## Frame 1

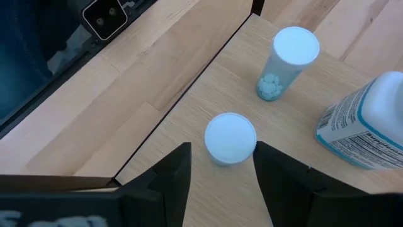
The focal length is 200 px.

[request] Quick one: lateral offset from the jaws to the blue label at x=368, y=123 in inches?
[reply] 3.1 inches to the right
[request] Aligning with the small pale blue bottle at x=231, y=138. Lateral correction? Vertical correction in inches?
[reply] 0.1 inches to the right, 0.4 inches up
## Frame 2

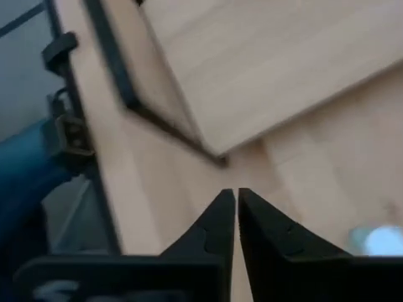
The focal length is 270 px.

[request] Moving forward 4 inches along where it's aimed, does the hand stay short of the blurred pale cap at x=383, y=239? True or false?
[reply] False
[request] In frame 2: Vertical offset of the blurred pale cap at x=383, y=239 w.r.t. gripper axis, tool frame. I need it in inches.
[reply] 2.4 inches down
